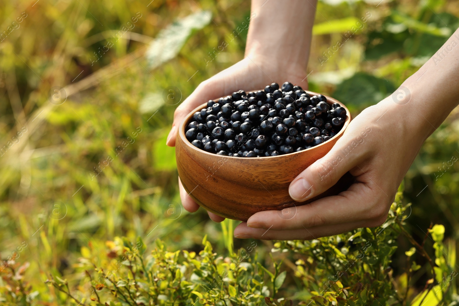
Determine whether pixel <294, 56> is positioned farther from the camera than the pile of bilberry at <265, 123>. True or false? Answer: True
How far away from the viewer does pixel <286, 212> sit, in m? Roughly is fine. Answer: About 0.39 m
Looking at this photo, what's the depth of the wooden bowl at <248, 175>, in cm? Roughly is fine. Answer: About 38 cm
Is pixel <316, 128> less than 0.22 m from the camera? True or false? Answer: False
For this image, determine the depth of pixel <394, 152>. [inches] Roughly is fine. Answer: About 16 in
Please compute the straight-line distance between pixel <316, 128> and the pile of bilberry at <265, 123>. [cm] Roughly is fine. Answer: About 4 cm
